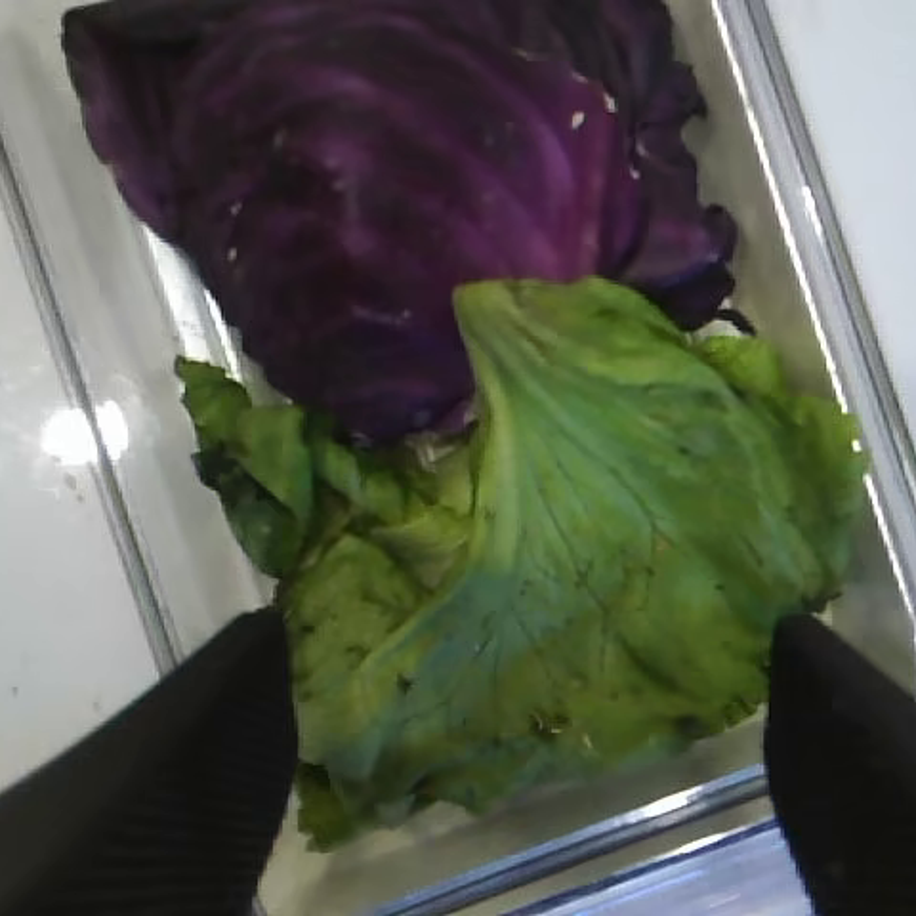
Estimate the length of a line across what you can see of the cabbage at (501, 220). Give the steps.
Real size ≈ 12.1 cm
Edges: (144, 220), (729, 220)
Size in pixels = 729 − 144 = 585 px
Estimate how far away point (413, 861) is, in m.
0.208
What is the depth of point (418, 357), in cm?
16.9
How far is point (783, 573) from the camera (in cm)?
18.7
